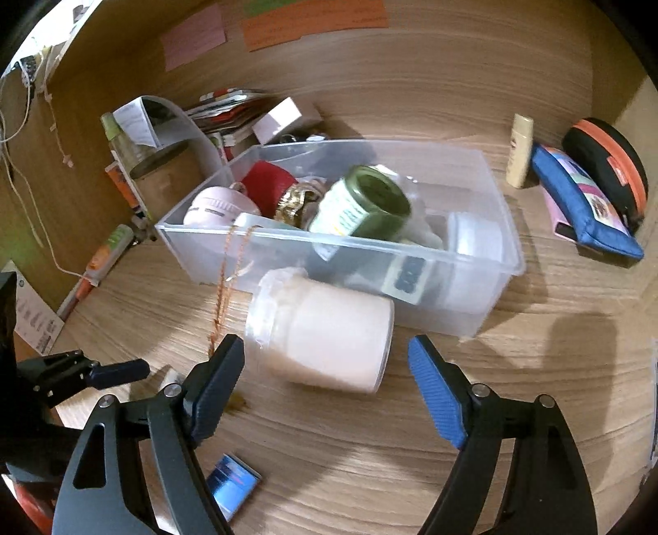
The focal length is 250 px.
Report the depth value at the small Max box located at x=232, y=484. (in millimeters)
=> The image puts the small Max box located at x=232, y=484 at a depth of 100mm.
How far from the camera would you say the cream tube located at x=520, y=150 is (millimeters)?
=> From the lens, the cream tube located at x=520, y=150 is about 219mm away.
Depth of the green-lidded jar located at x=366, y=206 from the viewer (millimeters)?
=> The green-lidded jar located at x=366, y=206 is at a depth of 116mm.
Could you check if the white jar located at x=325, y=333 is closer to the camera than 80mm?
=> No.
What's farther from the viewpoint: the spot at pixel x=308, y=235 or the spot at pixel x=518, y=311?
=> Of the pair the spot at pixel x=308, y=235 and the spot at pixel x=518, y=311, the one farther out is the spot at pixel x=518, y=311.
